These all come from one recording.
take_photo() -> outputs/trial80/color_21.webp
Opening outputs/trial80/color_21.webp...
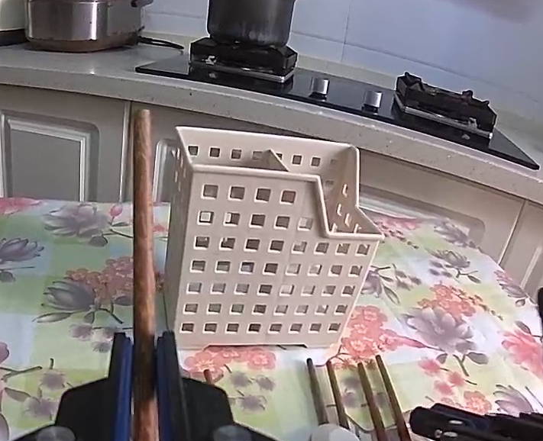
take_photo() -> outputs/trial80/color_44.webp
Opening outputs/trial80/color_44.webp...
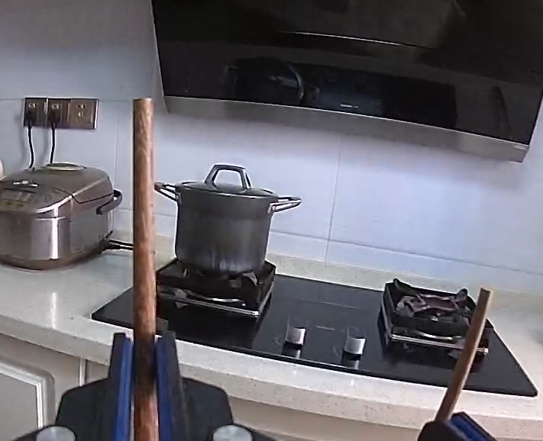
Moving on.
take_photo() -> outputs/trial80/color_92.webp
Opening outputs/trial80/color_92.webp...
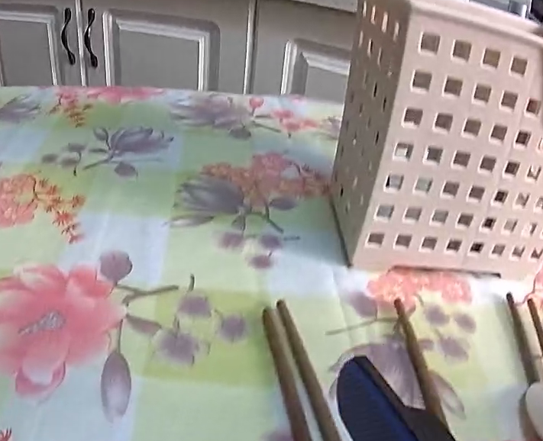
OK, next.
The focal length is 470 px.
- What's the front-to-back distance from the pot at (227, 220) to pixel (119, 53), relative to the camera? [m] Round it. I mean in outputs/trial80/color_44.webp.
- 0.34 m.
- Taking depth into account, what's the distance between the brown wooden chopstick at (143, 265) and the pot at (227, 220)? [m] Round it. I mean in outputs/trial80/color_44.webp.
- 0.73 m.
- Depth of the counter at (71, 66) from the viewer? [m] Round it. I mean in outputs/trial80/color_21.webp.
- 0.85 m.
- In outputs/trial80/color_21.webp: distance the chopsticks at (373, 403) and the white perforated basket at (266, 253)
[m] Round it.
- 0.14 m.
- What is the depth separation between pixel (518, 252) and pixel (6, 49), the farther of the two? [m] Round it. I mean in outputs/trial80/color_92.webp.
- 0.70 m.
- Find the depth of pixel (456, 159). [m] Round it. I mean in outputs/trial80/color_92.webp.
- 0.23 m.
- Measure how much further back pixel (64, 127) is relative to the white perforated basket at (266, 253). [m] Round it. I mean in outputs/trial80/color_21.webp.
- 0.54 m.
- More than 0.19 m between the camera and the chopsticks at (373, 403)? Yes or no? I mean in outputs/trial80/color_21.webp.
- Yes.
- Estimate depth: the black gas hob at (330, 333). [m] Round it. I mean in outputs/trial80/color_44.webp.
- 0.84 m.
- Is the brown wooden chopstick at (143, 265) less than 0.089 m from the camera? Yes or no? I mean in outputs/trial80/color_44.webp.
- No.
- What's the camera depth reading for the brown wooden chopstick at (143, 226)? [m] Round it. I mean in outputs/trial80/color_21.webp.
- 0.16 m.
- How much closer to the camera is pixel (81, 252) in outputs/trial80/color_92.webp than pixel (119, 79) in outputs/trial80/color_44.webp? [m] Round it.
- 0.98 m.
